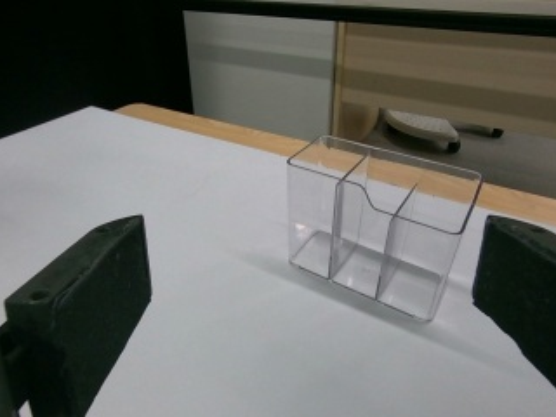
the organizer at (348, 204) - width: 122 millimetres.
the organizer at (348, 204) z distance from camera: 264 millimetres.
